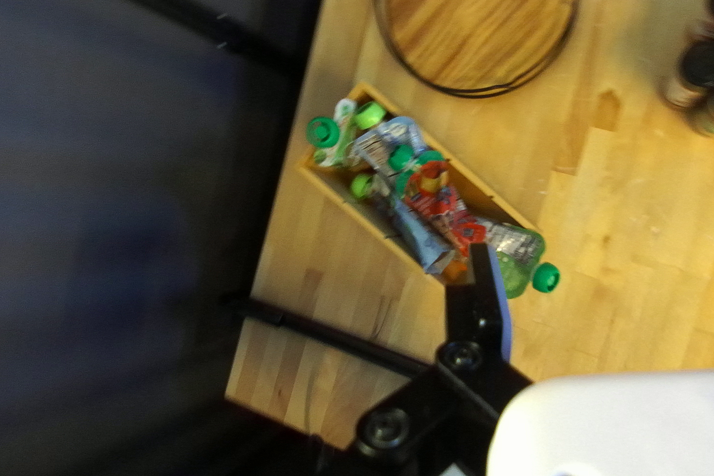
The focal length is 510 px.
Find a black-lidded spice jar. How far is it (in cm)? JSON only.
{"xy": [706, 60], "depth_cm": 48.1}
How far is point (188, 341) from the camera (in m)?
0.840
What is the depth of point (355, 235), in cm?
68.3
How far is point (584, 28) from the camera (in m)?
0.613
